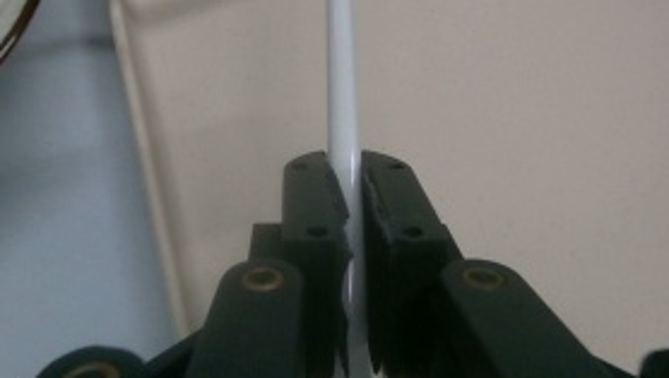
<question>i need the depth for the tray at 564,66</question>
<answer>8.2 inches</answer>
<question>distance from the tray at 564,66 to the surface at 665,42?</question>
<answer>2.6 inches</answer>
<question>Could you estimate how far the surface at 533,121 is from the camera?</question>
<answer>7.6 inches</answer>
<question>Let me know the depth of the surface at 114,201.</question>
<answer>5.1 inches</answer>
